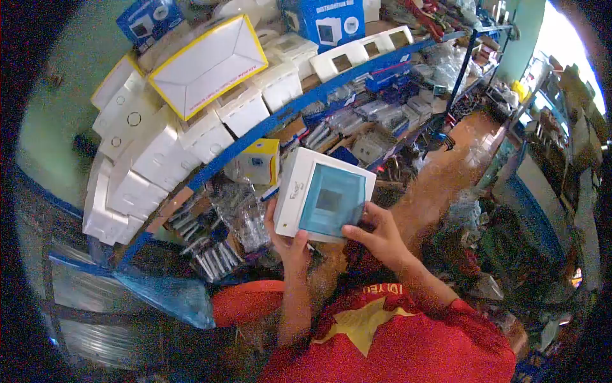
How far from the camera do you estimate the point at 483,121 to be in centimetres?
147.2

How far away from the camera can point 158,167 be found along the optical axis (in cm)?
26.1

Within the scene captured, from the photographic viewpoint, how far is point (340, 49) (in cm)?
31.4

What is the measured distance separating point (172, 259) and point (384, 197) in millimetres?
1389

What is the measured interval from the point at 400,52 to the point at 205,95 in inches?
41.15

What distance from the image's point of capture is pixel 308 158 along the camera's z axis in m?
0.30

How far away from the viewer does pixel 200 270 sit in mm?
672

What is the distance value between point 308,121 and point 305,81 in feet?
1.49

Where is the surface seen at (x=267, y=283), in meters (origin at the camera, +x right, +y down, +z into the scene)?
(-0.190, 0.363, 0.696)

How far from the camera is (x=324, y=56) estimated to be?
0.31 m

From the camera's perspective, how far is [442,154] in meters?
1.45

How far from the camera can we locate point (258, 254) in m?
0.73

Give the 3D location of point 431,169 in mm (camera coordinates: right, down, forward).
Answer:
(985, -190, 1451)

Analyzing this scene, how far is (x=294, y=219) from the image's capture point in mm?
306

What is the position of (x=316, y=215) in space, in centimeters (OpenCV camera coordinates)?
(0.2, 4.0, 32.6)
